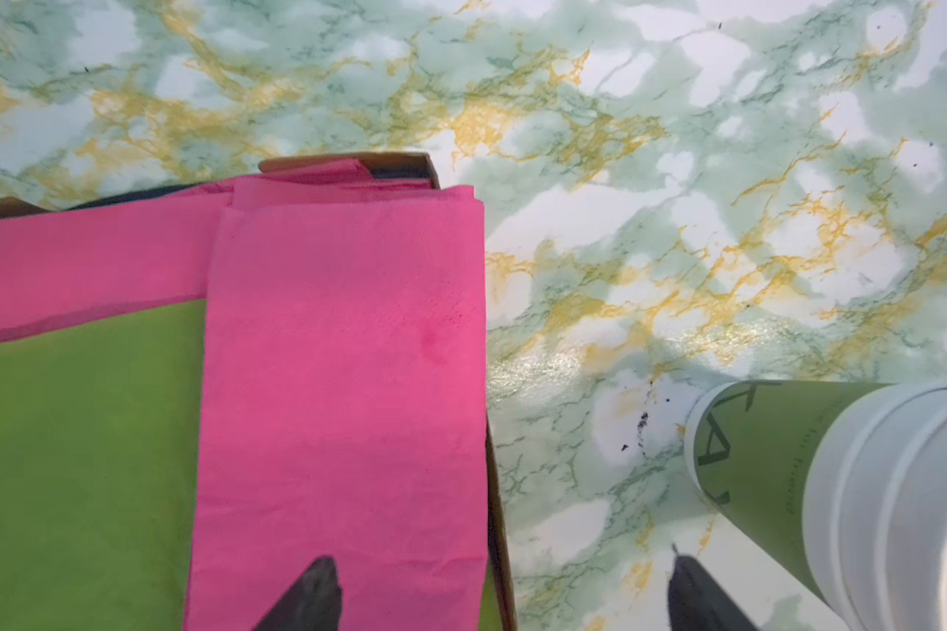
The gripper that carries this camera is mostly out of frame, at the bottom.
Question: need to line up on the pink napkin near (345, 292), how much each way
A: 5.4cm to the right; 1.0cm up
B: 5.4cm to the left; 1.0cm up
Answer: B

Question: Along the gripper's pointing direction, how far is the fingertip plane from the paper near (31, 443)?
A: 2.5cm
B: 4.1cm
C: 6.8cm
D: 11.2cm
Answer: C

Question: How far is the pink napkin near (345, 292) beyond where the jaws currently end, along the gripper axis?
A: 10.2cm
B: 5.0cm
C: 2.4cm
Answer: A

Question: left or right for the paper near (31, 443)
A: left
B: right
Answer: A

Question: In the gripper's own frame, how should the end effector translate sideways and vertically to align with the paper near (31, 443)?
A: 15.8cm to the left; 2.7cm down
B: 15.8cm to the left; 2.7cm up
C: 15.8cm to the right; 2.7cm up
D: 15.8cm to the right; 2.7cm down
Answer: A

